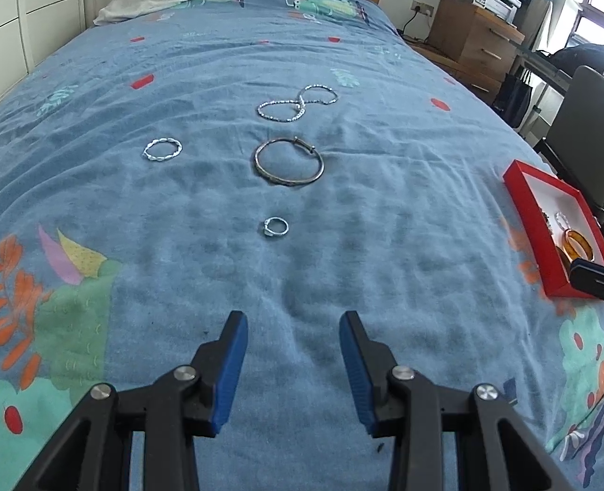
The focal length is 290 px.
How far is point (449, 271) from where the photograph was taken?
23.3 cm

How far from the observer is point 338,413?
16.0cm

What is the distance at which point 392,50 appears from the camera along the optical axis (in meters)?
0.728

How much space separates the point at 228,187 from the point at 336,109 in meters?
0.208

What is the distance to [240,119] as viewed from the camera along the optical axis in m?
0.310

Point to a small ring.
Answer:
(276, 227)

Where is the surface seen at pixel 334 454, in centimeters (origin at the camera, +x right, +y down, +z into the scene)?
(2.1, 12.8, 14.3)

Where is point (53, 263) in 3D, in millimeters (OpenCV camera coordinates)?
(-207, 16, 175)

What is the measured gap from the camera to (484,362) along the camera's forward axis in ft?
0.620

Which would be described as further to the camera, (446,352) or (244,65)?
(244,65)

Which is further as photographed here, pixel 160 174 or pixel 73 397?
pixel 160 174

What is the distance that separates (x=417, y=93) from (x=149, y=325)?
593 millimetres

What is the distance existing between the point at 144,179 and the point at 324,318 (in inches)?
7.97

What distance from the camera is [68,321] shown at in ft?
0.512

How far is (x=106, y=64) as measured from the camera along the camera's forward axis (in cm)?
40.9

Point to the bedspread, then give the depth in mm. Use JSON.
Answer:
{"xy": [185, 218], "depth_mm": 224}

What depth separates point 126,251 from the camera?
19.7cm

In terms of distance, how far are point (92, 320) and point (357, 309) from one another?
194mm
